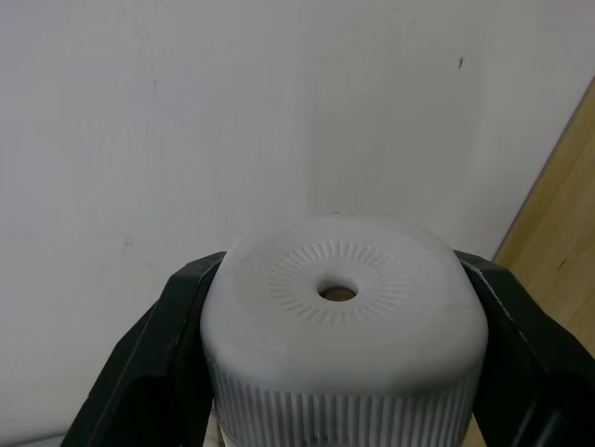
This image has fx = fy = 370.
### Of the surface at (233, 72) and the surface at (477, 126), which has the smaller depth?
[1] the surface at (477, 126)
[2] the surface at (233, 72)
[2]

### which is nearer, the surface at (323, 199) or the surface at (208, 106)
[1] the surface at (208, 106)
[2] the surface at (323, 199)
[1]

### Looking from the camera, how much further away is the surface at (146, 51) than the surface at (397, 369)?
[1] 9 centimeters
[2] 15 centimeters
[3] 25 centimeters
[1]

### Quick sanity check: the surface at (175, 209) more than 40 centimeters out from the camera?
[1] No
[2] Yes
[1]

